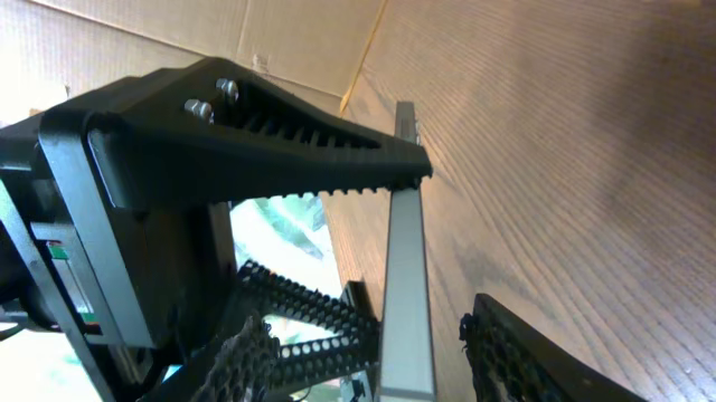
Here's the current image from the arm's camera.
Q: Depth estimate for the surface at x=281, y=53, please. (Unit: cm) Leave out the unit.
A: 65.4
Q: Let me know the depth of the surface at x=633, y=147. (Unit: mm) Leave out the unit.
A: 204
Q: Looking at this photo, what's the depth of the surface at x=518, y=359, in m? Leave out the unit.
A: 0.071
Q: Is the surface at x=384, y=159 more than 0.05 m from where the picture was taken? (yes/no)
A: Yes.
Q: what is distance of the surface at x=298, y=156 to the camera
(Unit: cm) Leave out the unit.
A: 8.1
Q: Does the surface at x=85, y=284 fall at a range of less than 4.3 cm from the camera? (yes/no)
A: No.
